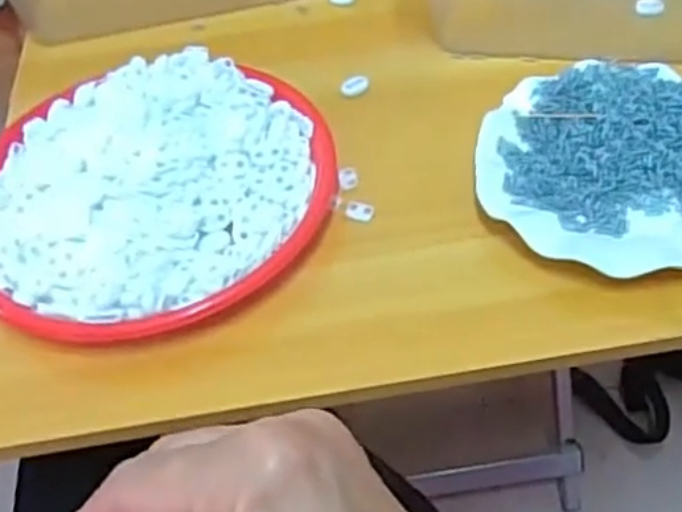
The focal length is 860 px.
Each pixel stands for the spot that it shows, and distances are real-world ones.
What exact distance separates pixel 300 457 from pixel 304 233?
312mm

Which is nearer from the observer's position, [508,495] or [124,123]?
[124,123]

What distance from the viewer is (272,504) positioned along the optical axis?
218 mm

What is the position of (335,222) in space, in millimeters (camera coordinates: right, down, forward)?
(-3, -22, 563)

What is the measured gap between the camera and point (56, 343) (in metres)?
0.515

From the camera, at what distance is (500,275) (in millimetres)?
517

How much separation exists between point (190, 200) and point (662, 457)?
64.5 cm

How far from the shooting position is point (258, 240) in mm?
539

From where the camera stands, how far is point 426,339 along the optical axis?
514 millimetres

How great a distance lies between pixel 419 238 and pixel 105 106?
0.232m

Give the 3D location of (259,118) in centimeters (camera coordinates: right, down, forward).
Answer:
(-5.4, -9.3, 58.9)

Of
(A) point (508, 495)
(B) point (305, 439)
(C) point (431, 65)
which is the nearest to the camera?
(B) point (305, 439)

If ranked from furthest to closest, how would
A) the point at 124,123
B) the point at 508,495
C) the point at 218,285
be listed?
1. the point at 508,495
2. the point at 124,123
3. the point at 218,285

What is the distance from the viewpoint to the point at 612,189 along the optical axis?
0.533 meters

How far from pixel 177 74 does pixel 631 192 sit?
31.9 cm

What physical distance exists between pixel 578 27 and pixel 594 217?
21.4 centimetres

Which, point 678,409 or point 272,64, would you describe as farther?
point 678,409

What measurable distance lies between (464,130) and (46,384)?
311mm

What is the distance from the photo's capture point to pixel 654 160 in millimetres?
536

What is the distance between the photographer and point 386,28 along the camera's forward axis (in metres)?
0.674

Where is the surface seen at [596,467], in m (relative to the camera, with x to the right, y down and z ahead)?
(0.286, 0.237, 0.942)

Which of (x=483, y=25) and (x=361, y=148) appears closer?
(x=361, y=148)

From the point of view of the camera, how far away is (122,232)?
1.718 ft
